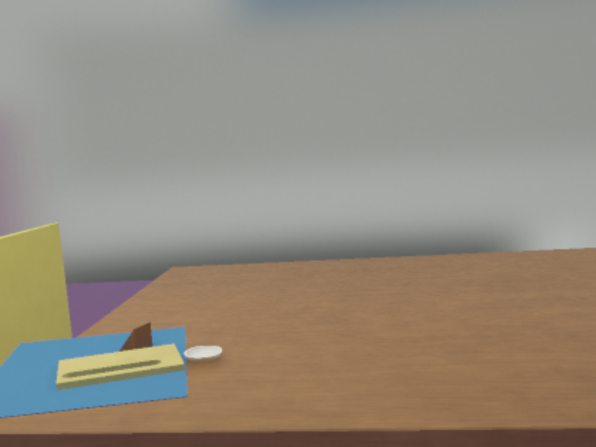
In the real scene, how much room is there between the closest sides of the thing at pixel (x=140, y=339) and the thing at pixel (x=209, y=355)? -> 97 mm.
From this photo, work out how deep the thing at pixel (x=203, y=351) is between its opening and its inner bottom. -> 9 mm.
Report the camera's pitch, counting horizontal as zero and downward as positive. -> 7°.
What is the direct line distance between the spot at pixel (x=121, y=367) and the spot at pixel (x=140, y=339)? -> 99 mm.
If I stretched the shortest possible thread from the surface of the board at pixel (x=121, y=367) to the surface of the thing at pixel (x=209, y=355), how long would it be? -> 7 mm.
